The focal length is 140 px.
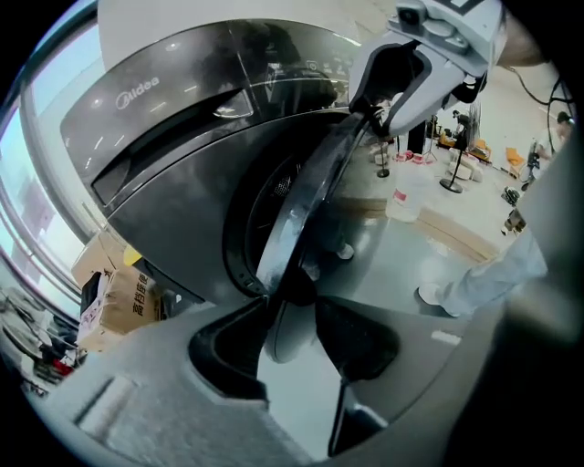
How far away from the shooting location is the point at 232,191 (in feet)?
0.526

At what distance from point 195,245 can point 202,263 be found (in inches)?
1.25

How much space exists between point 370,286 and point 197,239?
744 millimetres

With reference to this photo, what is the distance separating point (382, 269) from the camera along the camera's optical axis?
670 millimetres

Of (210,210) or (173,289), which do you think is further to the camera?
(173,289)

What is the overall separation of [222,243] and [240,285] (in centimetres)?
10.8

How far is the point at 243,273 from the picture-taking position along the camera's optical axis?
0.773ft

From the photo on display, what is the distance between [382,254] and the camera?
735 mm

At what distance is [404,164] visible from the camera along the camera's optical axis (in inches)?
29.61

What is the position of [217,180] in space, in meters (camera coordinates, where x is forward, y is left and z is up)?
(0.144, 0.085, 0.060)

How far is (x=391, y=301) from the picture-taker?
0.540 meters

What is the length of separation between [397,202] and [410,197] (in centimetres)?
11.2

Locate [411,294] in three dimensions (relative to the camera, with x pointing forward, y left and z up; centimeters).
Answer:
(53.4, -61.3, -31.9)

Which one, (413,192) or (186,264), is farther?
(413,192)

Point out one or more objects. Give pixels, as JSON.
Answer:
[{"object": "brand lettering", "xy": [138, 92]}, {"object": "clear bottle", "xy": [406, 197]}]

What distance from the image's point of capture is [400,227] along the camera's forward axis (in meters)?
0.873

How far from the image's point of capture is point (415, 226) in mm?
863
